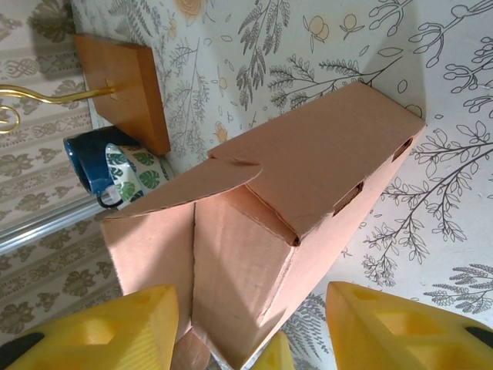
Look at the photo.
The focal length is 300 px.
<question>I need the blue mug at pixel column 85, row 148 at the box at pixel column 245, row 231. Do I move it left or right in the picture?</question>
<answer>right</answer>
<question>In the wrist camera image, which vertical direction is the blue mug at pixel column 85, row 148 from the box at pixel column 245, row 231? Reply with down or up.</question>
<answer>up</answer>
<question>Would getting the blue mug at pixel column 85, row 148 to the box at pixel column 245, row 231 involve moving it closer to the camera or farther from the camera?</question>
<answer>closer</answer>
